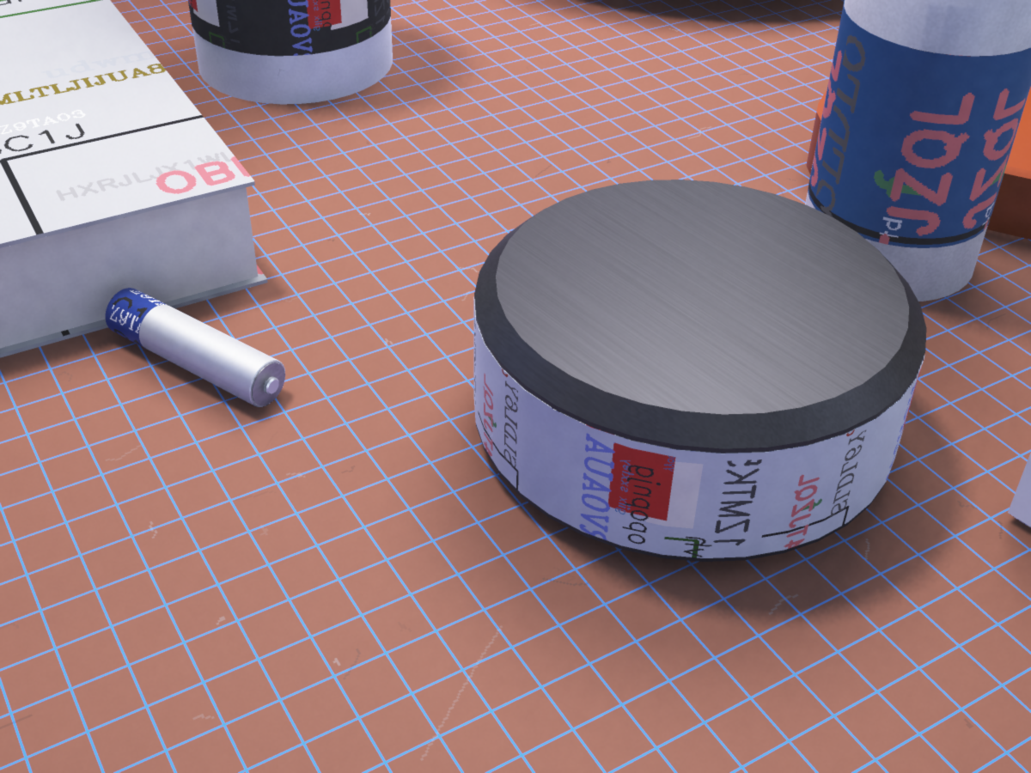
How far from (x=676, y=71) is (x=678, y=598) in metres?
0.216

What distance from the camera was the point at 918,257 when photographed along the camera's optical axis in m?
0.282

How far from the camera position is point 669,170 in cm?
33.6

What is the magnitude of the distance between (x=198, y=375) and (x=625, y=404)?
100 millimetres

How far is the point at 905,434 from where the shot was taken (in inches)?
9.95

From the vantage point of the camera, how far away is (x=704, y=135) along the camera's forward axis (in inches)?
13.86

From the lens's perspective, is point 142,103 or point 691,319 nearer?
point 691,319

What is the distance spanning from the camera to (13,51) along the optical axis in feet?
1.059

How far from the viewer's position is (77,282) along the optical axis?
0.267m

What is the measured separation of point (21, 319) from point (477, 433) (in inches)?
4.05

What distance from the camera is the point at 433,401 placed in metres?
0.258

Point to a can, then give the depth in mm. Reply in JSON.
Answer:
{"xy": [693, 368], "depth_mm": 212}

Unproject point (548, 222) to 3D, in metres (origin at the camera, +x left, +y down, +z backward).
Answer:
(-0.007, -0.033, -0.247)

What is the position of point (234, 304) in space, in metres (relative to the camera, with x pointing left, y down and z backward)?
(0.065, -0.019, -0.283)

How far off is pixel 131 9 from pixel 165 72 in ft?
0.379

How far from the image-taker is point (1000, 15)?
0.246 meters

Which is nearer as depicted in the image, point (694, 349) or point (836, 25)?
point (694, 349)
